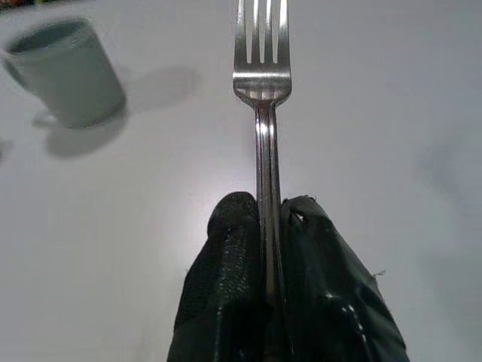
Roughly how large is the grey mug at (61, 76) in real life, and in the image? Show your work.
True size ≈ 6.6 cm
Edge pixels: (31, 92), (106, 55)
Size in the image = √((106 − 31)² + (92 − 55)²) = 84 px
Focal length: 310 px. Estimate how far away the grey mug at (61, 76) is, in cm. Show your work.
Distance from the camera = focal length × true size ÷ size in the image = 310 × 6.6 ÷ 84 = 24.4 cm
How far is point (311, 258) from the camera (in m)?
0.065
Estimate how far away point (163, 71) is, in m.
0.333
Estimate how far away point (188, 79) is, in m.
0.314
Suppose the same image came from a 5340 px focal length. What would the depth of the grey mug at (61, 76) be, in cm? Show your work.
Distance from the camera = focal length × true size ÷ size in the image = 5340 × 6.6 ÷ 84 = 419.6 cm
